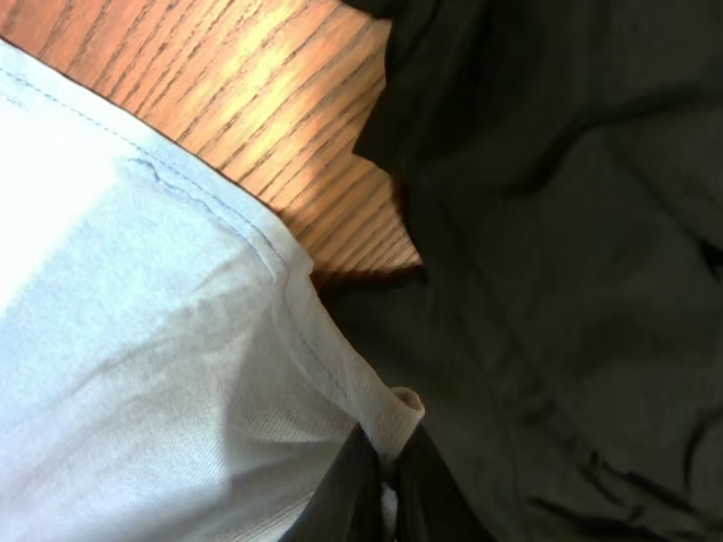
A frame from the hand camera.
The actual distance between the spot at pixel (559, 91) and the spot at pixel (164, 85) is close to 13.9 cm.
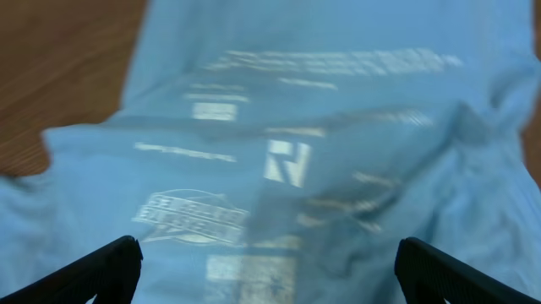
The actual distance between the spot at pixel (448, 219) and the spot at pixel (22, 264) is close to 44.8 cm.
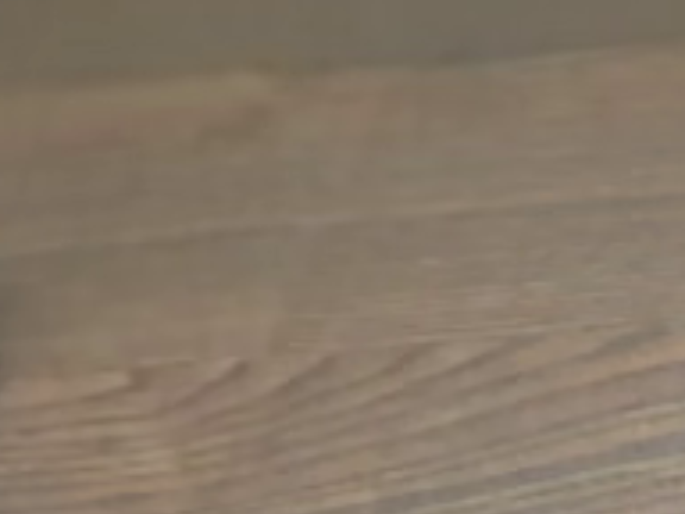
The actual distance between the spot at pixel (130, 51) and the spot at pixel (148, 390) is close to 26.8 cm.
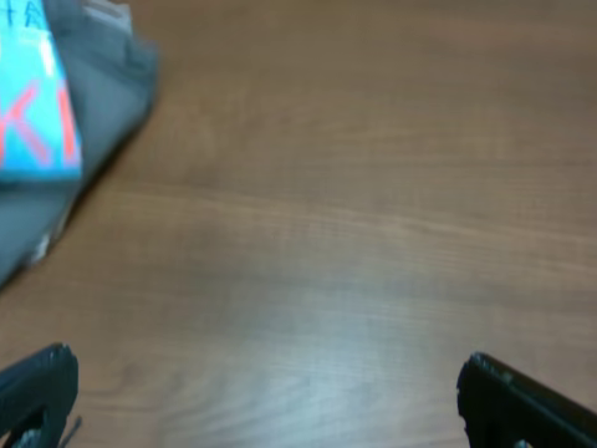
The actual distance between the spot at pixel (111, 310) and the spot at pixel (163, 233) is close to 7.7 cm.
